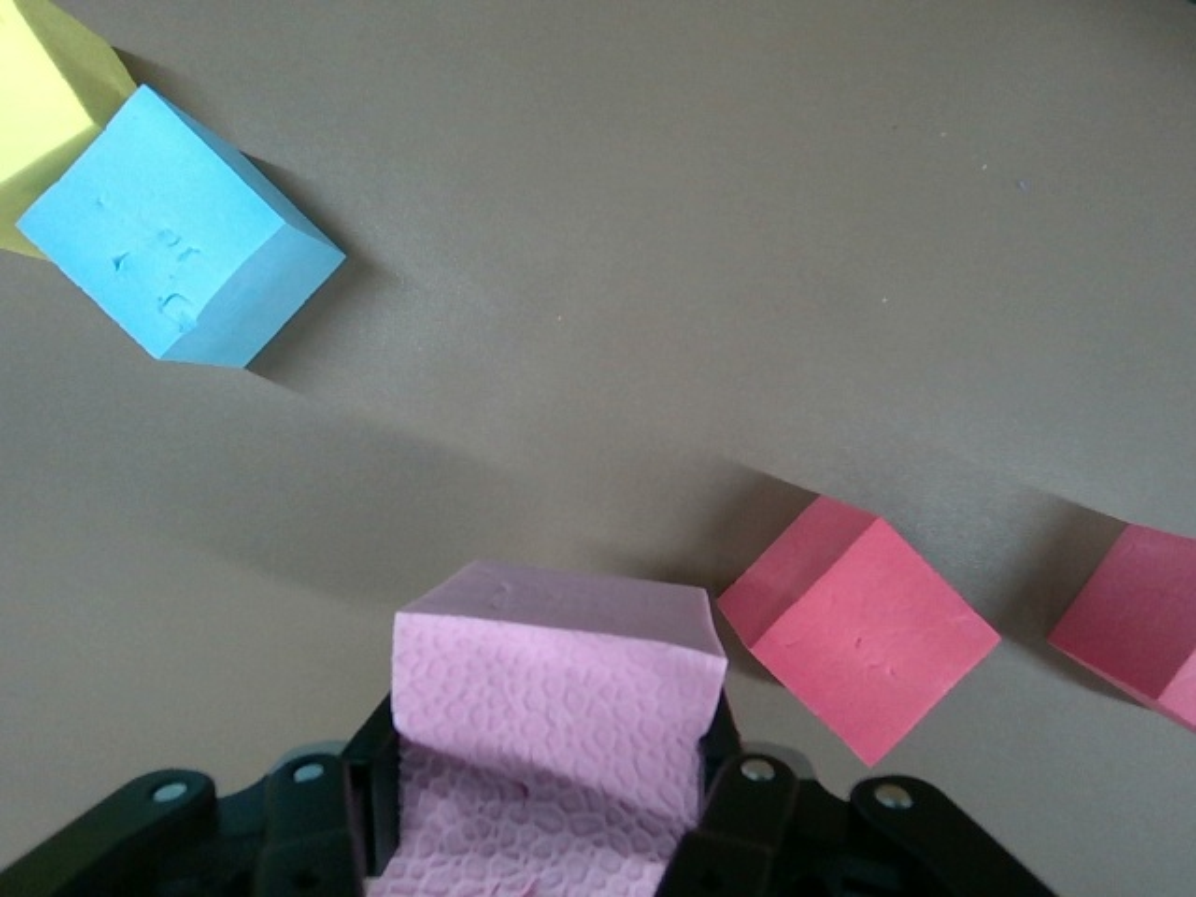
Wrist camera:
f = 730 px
Input: Which way, left or right, is the wrong direction to pan the camera to centre the light blue block at (163, 223)?
Output: right
Input: Tracing a straight line with your finger from the pink block at (849, 617) toward the yellow cube at (64, 83), do you move left or right?
Output: left
Input: If you convert top-origin pixel y to y-up coordinates using y' = height - y, which has the larger y', the pink block at (849, 617) or the light blue block at (163, 223)?
Output: the light blue block
Input: If the yellow cube at (64, 83) were nudged slightly to the left in the image, would the gap between it and the pink block at (849, 617) in the photo shrink?
Output: no
